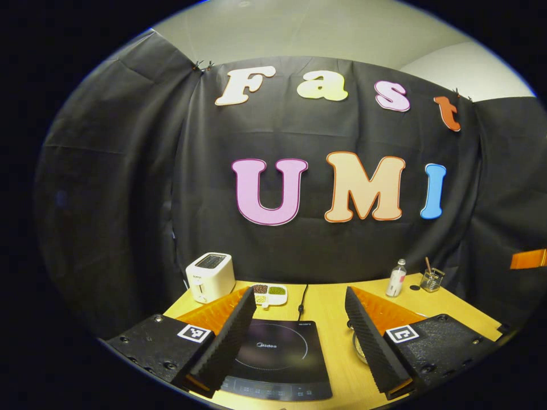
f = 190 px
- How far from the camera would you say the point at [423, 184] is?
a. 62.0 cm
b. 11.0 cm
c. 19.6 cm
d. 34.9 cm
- a
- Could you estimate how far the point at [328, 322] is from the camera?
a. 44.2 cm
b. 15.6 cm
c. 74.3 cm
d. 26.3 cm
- a
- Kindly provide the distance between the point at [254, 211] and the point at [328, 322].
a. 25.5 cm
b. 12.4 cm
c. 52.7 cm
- c
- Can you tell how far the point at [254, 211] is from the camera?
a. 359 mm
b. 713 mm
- b
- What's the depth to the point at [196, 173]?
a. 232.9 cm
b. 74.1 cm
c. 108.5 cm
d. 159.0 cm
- b
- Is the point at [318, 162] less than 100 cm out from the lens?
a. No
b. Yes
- b
